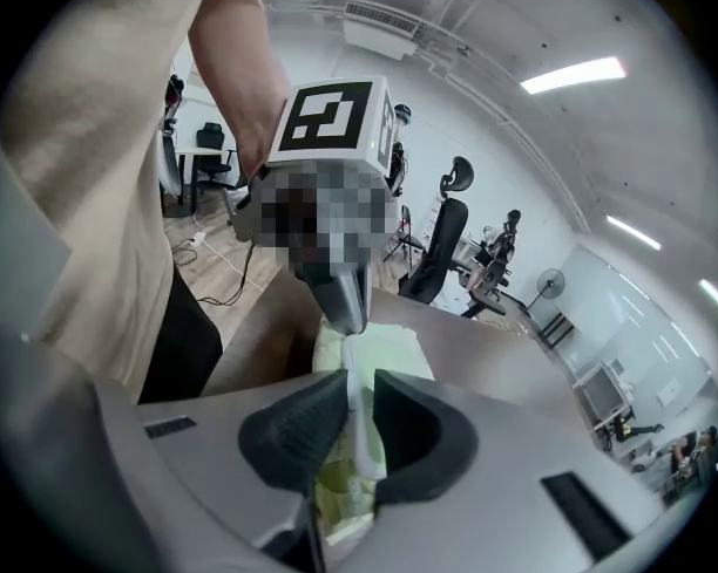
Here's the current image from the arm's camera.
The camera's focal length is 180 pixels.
| camera-nearest of the point at (228,373) and the point at (212,241) | the point at (228,373) |
| more remote of the point at (441,292) and the point at (249,281) | the point at (249,281) |
| the point at (211,313) to the point at (379,293) depth separation | 589 mm |
| straight-line distance the point at (211,313) to the point at (379,293) | 1139 mm |
| measured depth of the point at (343,306) | 126 mm |
